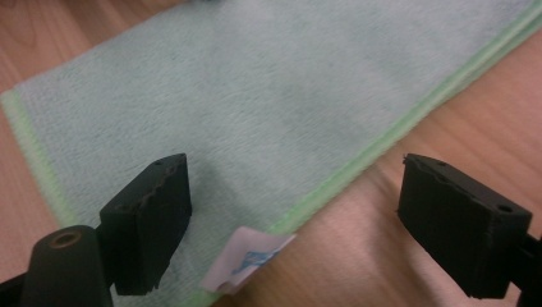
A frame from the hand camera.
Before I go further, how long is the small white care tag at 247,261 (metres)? 0.028 metres
